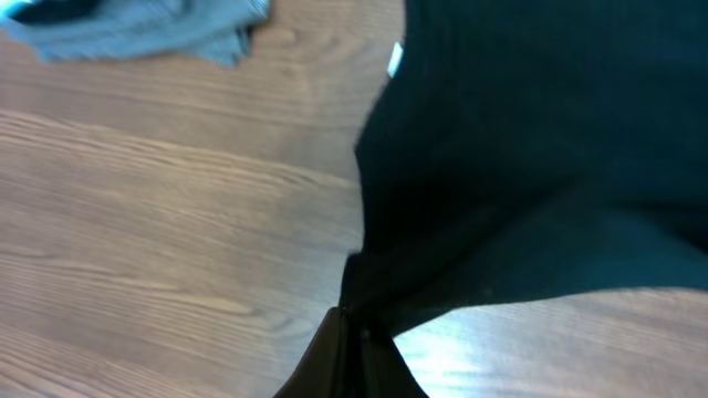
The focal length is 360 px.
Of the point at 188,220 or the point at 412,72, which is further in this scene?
the point at 188,220

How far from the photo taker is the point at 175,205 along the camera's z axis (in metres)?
0.383

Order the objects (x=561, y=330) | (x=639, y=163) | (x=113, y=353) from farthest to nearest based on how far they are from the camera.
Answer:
1. (x=113, y=353)
2. (x=561, y=330)
3. (x=639, y=163)

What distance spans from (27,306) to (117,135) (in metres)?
0.275

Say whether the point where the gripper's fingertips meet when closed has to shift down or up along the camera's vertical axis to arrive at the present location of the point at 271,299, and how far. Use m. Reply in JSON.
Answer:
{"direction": "down", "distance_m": 0.072}

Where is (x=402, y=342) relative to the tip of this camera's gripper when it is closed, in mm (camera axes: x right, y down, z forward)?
(48, 110, 267)

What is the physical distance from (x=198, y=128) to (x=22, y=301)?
1.141 feet

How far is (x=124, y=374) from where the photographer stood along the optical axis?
0.446 m

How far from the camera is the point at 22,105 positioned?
1.306 ft

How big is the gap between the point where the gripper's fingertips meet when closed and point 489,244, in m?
0.245

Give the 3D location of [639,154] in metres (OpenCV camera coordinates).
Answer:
(0.218, -0.035, 0.272)

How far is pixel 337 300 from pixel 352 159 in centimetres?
14.5

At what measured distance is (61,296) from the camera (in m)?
0.441

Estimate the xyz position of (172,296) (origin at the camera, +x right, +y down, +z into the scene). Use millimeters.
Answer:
(-209, 111, 407)

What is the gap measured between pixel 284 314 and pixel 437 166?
0.730 feet

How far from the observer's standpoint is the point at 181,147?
0.368m

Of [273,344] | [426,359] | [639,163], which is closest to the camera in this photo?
[639,163]

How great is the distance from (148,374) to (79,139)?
28.9 centimetres

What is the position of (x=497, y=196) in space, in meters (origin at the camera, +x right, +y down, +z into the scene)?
(0.119, -0.003, 0.302)

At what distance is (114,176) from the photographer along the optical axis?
392 millimetres

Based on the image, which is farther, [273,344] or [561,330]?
[273,344]

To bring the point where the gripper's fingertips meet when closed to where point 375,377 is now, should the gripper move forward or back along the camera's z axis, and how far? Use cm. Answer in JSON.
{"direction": "back", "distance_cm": 3.5}

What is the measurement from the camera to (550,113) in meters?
0.280

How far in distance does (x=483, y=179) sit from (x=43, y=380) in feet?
2.001

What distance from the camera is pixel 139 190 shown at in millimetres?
389

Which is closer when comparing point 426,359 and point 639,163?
point 639,163

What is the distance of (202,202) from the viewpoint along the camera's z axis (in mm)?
376
